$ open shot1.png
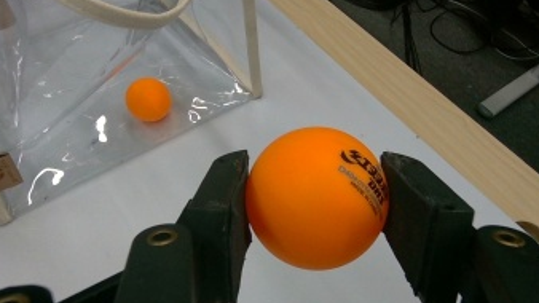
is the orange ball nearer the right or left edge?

Left

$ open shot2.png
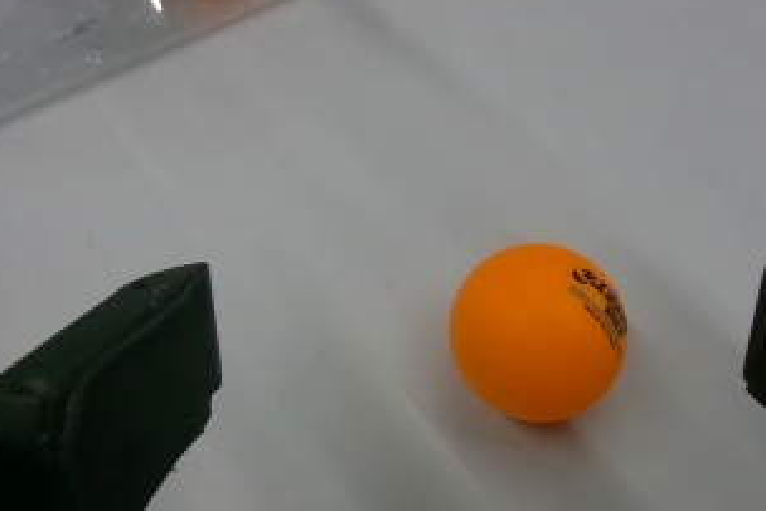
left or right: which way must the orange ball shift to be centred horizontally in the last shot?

Left

